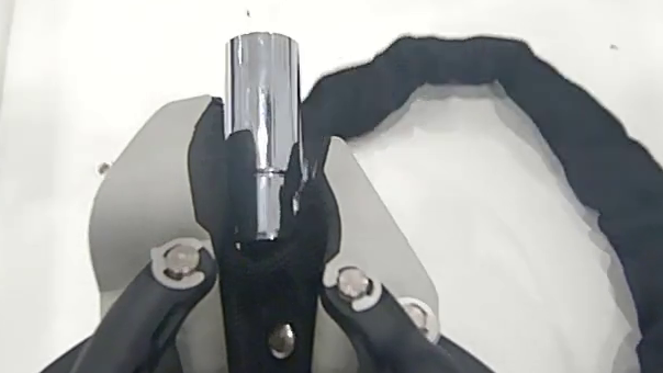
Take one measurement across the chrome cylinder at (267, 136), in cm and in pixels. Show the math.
Actual span ≈ 1.7 cm
Edge pixels: (227, 138), (301, 135)
Apparent span = √((301 - 227)² + (138 - 135)²) = 74 px
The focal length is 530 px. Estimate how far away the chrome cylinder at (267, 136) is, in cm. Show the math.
Distance = focal length × actual span / apparent span = 530 × 1.7 / 74 = 12.2 cm
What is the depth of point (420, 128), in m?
0.22
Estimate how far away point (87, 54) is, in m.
0.26
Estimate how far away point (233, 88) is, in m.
0.13
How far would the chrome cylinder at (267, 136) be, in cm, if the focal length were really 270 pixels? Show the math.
Distance = focal length × actual span / apparent span = 270 × 1.7 / 74 = 6.2 cm
